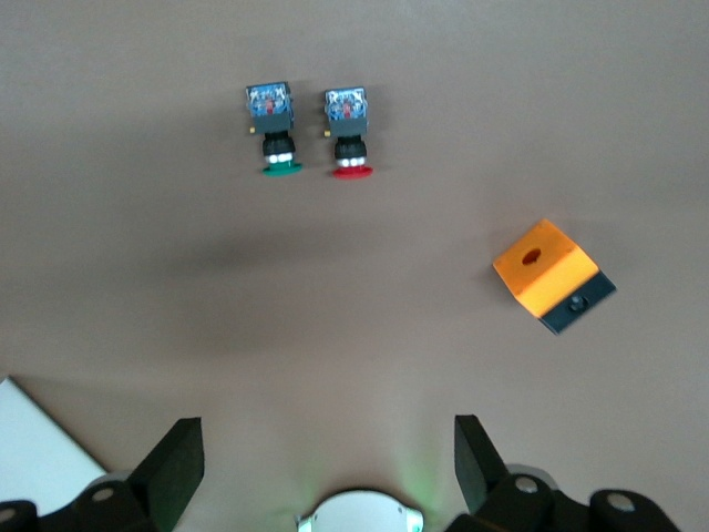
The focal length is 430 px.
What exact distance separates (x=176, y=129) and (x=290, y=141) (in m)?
0.11

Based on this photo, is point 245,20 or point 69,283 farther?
point 69,283

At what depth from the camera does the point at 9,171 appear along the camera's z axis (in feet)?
1.35

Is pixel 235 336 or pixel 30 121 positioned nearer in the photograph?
pixel 30 121

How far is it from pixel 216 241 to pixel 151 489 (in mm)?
359

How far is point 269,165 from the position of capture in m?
0.40

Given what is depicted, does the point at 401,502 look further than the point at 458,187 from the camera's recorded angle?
Yes

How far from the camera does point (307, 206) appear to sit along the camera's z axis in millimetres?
435

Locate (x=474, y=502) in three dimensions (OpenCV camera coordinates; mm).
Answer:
(34, 69, 124)

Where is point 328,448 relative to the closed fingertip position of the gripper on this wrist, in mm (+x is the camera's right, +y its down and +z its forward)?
(-29, 191, 431)

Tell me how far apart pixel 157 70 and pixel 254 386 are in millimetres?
366

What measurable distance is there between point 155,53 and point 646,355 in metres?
0.63

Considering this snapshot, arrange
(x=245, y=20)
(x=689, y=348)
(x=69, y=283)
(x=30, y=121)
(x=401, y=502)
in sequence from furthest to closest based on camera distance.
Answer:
(x=401, y=502) > (x=689, y=348) > (x=69, y=283) > (x=30, y=121) > (x=245, y=20)

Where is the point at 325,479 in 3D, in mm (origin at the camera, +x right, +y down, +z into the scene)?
(-47, 310, 625)

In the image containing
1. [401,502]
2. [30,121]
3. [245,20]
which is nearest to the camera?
[245,20]

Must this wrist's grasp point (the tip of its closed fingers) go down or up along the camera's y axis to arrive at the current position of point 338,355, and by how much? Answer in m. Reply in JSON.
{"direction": "down", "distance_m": 0.046}

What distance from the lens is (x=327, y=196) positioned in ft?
1.41

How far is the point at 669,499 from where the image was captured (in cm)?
65.8

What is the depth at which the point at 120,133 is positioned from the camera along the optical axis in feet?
1.31

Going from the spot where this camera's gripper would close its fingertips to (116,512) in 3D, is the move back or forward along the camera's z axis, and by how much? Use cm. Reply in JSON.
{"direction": "back", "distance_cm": 6.7}

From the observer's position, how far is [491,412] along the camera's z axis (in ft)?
1.87

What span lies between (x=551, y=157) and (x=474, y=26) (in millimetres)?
143

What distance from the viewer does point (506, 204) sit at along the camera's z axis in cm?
43.7

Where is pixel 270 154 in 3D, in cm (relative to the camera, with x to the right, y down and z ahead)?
(-7.8, -10.2, 38.6)

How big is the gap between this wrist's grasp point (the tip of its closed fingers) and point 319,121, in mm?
306

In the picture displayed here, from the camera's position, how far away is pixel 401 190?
1.406 feet

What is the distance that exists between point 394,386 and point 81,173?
1.379 feet
